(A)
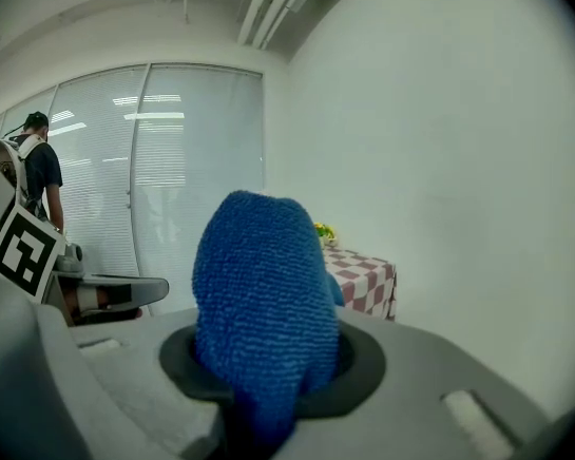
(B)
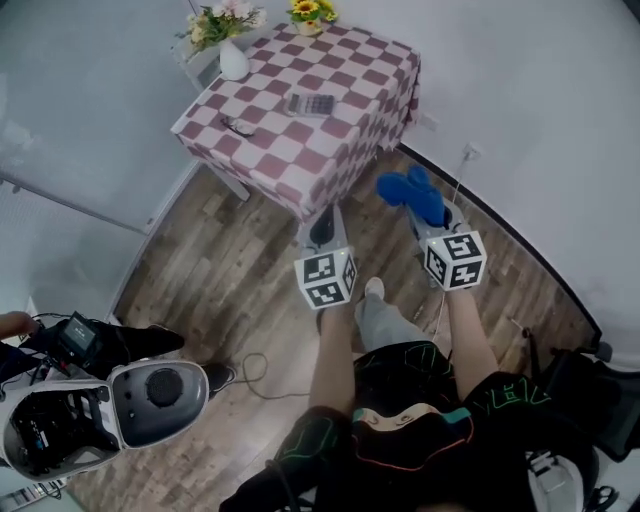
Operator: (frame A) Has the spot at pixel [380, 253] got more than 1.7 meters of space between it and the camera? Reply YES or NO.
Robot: NO
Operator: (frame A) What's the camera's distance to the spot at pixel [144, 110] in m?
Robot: roughly 0.796 meters
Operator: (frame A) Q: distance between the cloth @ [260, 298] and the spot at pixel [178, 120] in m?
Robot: roughly 1.535 meters
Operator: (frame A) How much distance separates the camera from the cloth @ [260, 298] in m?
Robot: roughly 0.062 meters
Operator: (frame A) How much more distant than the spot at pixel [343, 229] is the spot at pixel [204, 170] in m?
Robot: roughly 0.194 meters
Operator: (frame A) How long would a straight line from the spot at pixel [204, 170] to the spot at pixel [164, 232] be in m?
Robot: roughly 0.585 meters
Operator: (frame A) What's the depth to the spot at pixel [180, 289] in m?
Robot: roughly 1.130 meters
